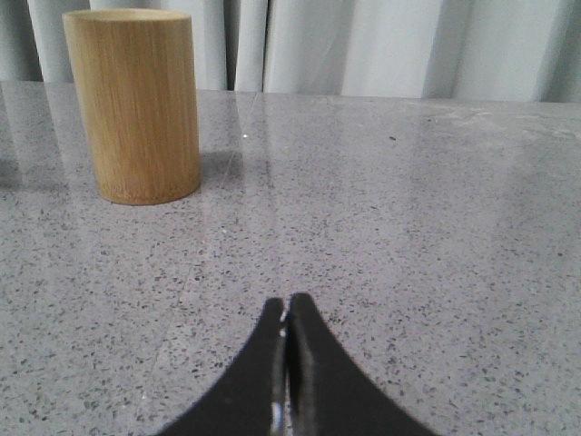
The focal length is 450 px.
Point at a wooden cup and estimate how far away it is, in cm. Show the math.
Pixel: (132, 54)
Edge pixels: (81, 109), (195, 102)
Span in pixels = √((195 − 81)² + (109 − 102)²) = 114 px
Actual span ≈ 7.7 cm
Distance from the camera = focal length × actual span ÷ span in pixels = 450 × 7.7 ÷ 114 = 30.4 cm
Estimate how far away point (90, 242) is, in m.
0.286
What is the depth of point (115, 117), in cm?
29.8
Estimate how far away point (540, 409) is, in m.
0.186
